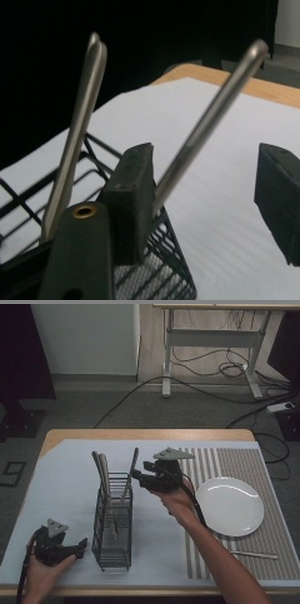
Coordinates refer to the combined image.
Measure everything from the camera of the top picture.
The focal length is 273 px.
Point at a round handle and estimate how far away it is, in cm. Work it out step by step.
Pixel: (205, 125)
Edges: (156, 196), (264, 41)
Size in pixels = √((264 - 156)² + (196 - 41)²) = 189 px
Physical size ≈ 7.0 cm
Depth = focal length · physical size / size in pixels = 273 · 7.0 / 189 = 10.1 cm
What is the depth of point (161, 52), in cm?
155.5
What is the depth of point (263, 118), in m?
0.376
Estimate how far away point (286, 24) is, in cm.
169.2
